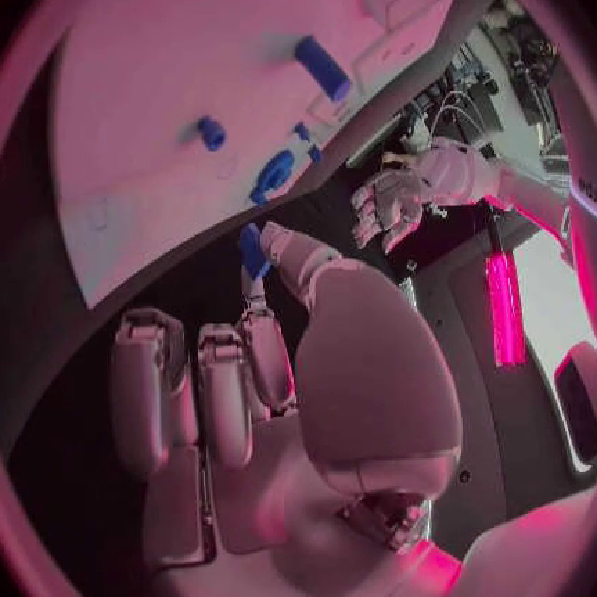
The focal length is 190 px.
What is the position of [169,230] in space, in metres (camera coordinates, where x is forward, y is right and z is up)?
(0.153, -0.125, 0.054)

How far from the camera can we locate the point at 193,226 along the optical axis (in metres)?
0.19

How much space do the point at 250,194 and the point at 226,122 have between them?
157 millimetres

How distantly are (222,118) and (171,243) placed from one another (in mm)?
131

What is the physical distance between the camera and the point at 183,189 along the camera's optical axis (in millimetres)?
121

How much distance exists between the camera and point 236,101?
84 mm

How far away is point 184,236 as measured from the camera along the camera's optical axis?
189 mm

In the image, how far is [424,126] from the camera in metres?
0.97

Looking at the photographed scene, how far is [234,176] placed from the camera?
0.568 feet

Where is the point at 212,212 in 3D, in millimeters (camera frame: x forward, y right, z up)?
(204, -103, 83)

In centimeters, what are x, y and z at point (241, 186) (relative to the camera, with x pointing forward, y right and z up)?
(20.8, -6.9, 11.0)

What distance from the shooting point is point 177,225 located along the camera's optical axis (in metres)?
0.16

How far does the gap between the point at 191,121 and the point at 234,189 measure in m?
0.13

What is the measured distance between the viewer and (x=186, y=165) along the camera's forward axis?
100 mm

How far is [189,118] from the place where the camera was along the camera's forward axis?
2.73 inches
